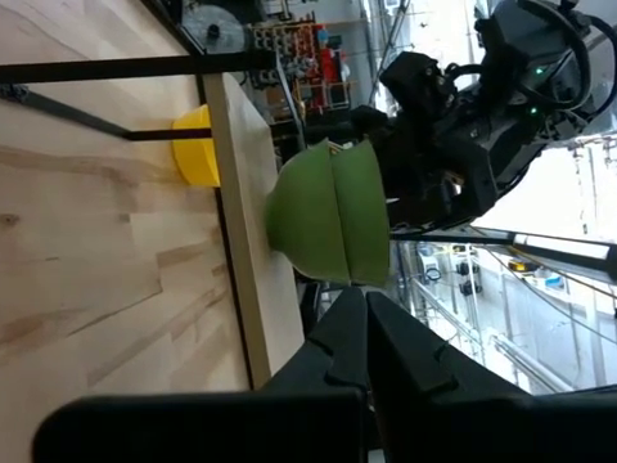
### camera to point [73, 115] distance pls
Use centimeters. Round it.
~34cm.

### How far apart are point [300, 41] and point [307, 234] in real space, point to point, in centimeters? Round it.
~378cm.

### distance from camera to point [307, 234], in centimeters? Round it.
~30cm.

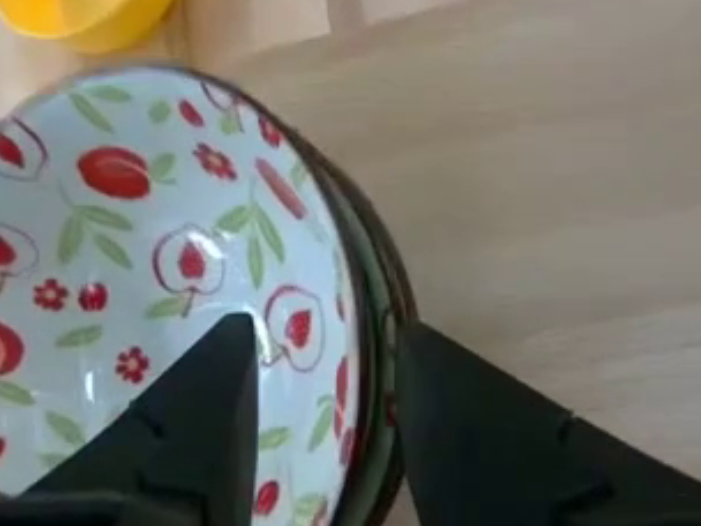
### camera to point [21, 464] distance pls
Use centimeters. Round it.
~17cm.

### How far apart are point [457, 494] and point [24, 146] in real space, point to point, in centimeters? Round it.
~12cm.

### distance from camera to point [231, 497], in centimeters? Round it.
~8cm.

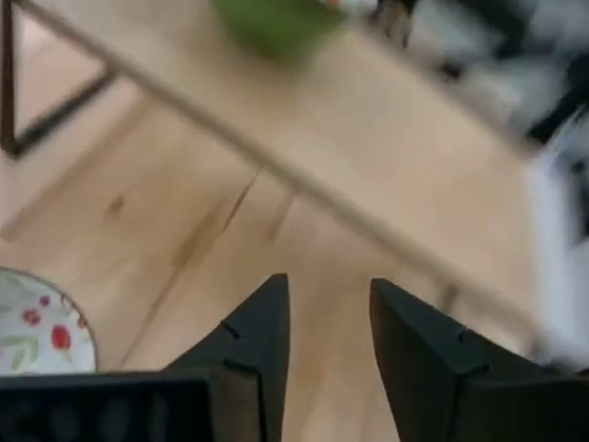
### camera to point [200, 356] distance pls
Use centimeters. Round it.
~6cm.

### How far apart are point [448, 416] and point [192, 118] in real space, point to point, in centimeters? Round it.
~21cm.

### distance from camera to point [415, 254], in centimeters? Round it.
~26cm.

